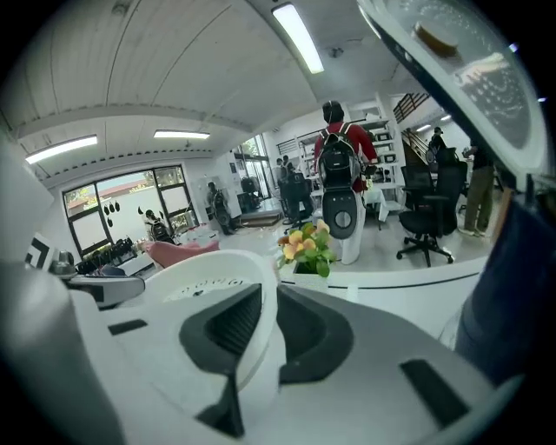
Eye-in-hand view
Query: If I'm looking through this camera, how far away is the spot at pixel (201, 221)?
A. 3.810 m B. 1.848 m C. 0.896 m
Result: A
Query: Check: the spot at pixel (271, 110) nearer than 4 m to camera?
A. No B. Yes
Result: B
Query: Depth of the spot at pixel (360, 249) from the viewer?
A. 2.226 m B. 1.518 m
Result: B
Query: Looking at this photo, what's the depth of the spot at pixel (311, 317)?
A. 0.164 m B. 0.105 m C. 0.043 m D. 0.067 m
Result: D
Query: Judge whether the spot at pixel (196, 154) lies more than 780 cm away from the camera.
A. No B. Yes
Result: A
